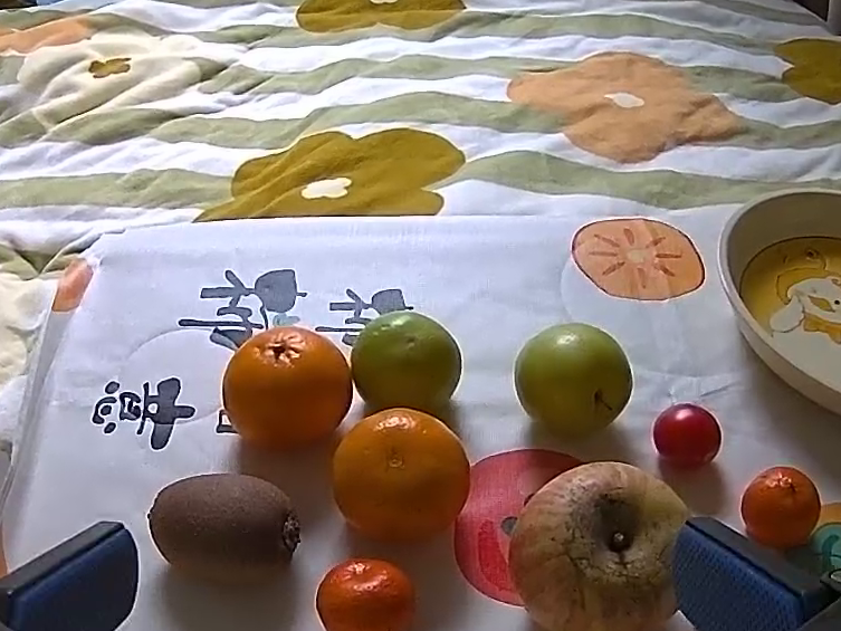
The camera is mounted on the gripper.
1. Which direction, left or right, would a camera pan that heads away from the blotchy apple @ (x=594, y=554)?
left
2. To reach the blotchy apple @ (x=594, y=554) starting at the kiwi @ (x=223, y=526), which would be the wrong way to move in the image, right or left?
left
